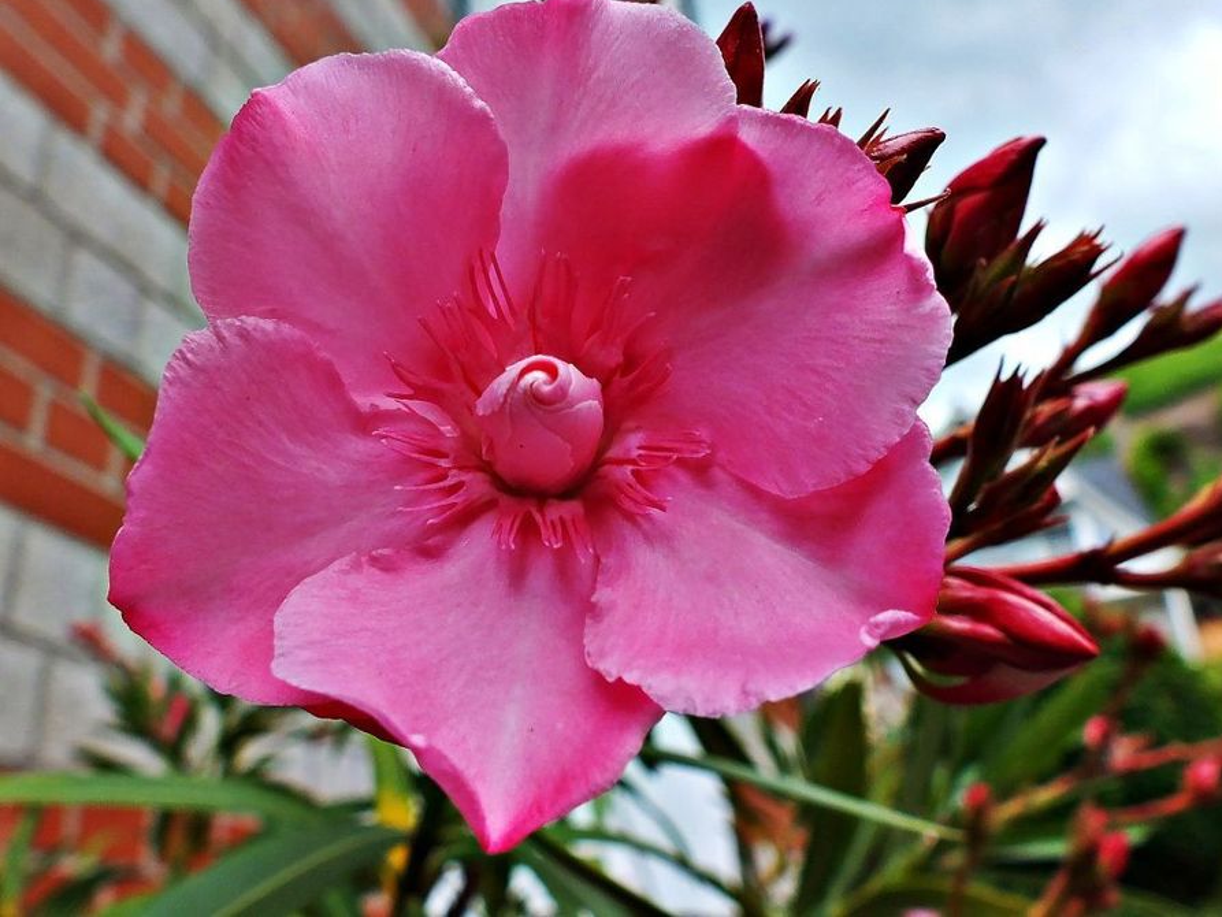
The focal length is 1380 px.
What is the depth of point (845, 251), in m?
0.085
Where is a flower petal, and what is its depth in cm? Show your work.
Position in the image: (765, 292)
Edge pixels: (621, 149), (902, 435)
Apparent size = sqrt((902 - 621)^2 + (435 - 149)^2) = 401 px
Physical size ≈ 2.5 cm
Distance = focal length * physical size / apparent size = 1380 * 2.5 / 401 = 8.6 cm
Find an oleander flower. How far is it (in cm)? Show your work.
Position in the image: (539, 404)
Edge pixels: (111, 579), (920, 257)
Apparent size = sqrt((920 - 111)^2 + (579 - 257)^2) = 871 px
Physical size ≈ 5.4 cm
Distance = focal length * physical size / apparent size = 1380 * 5.4 / 871 = 8.6 cm
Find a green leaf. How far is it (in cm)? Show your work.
Position in the image: (809, 793)
Edge pixels: (642, 752), (964, 836)
Apparent size = sqrt((964 - 642)^2 + (836 - 752)^2) = 333 px
Physical size ≈ 3.1 cm
Distance = focal length * physical size / apparent size = 1380 * 3.1 / 333 = 12.8 cm
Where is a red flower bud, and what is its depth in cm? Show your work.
Position in the image: (995, 639)
Edge pixels: (891, 642), (1091, 638)
Apparent size = sqrt((1091 - 891)^2 + (642 - 638)^2) = 200 px
Physical size ≈ 1.4 cm
Distance = focal length * physical size / apparent size = 1380 * 1.4 / 200 = 9.7 cm
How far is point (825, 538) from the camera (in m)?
0.086
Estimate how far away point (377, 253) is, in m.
0.088
